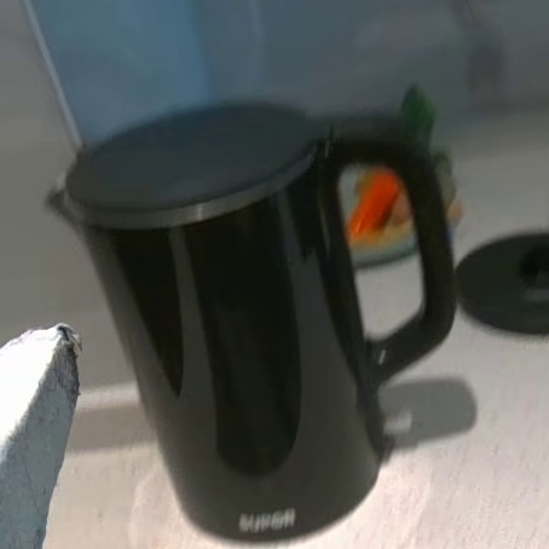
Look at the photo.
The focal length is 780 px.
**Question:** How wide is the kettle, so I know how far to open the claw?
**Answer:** Maybe 18.5 cm.

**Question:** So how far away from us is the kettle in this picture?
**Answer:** The kettle sits about 35.7 cm away.

